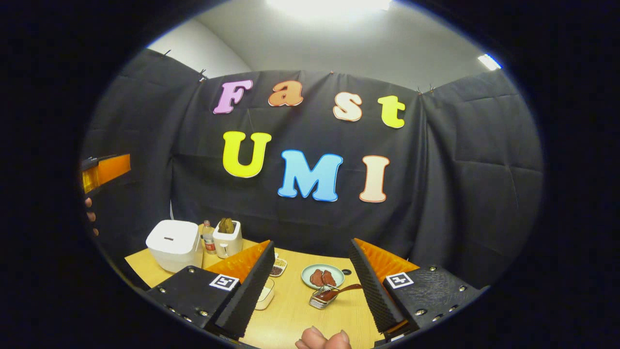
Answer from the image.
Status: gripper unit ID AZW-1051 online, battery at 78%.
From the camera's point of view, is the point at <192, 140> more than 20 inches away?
yes
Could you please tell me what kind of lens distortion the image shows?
Strong fisheye distortion with dark edges
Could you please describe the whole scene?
A wide fisheye view shows a wooden-looking table in front of black curtains, with large colourful letters spelling "Fast UMI" hung on them. On the table are white appliance-like items and a pale plate holding reddish-brown pieces that look like meat. Black and orange gripper jaws with square markers reach in from below, and some fingertips show at the bottom edge.
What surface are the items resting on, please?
A light wooden-looking table
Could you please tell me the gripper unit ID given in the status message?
The gripper unit ID is AZW-1051.
